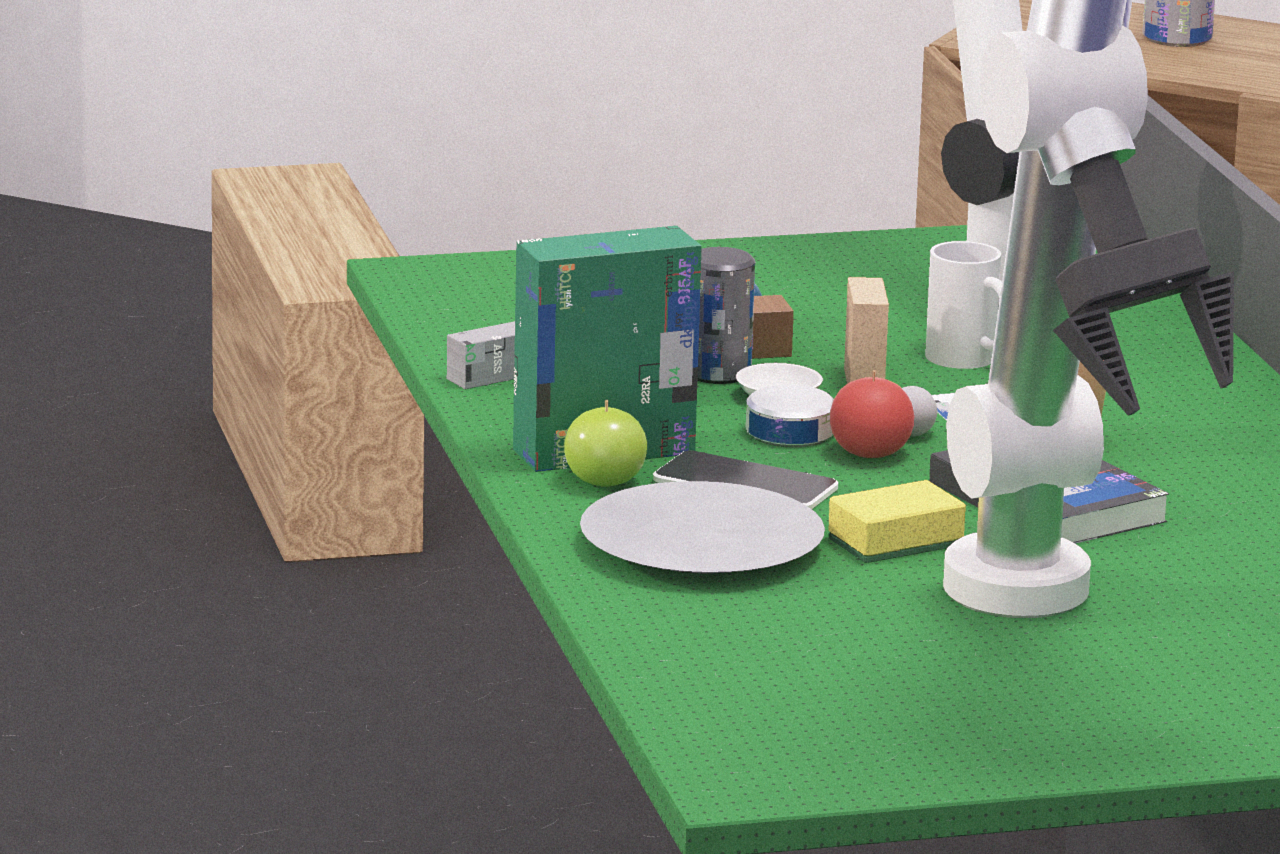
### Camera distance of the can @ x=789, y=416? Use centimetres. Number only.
450

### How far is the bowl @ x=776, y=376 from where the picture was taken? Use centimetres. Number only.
466

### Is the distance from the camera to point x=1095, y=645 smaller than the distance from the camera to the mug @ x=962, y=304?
Yes

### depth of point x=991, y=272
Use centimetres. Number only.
470

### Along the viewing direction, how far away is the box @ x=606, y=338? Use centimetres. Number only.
441

